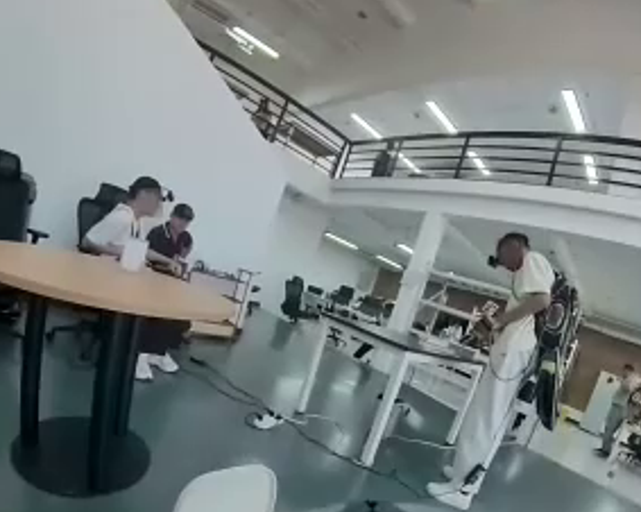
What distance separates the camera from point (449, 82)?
5.704m

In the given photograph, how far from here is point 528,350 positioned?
1559mm

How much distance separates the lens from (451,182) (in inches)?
164.63

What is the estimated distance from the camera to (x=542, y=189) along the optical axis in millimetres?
3309

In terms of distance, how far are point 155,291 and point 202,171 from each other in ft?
8.743

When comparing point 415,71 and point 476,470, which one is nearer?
point 476,470

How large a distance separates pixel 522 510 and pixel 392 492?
928 mm

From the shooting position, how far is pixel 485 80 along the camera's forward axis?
18.228 ft

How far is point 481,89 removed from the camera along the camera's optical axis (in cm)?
586.5

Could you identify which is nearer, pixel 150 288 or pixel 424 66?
pixel 150 288

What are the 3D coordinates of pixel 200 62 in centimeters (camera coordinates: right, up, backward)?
(-119.1, 194.5, -330.0)

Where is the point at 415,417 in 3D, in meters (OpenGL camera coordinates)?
(0.854, -1.449, -2.766)

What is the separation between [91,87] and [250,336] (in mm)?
3030

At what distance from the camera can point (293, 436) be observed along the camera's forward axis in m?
1.822

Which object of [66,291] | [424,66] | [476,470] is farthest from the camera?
[424,66]

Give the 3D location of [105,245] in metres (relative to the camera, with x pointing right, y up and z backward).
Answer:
(-1.298, 0.108, -1.973)

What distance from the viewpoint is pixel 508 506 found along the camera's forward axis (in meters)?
1.515

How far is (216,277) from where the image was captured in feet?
11.383

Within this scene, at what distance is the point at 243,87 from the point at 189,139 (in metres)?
2.809

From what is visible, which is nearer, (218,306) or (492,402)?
(218,306)

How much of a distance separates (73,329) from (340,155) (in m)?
5.195

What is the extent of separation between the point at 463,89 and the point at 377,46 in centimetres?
194.6

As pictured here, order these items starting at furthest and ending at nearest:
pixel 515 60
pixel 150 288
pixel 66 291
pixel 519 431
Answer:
pixel 515 60
pixel 519 431
pixel 150 288
pixel 66 291
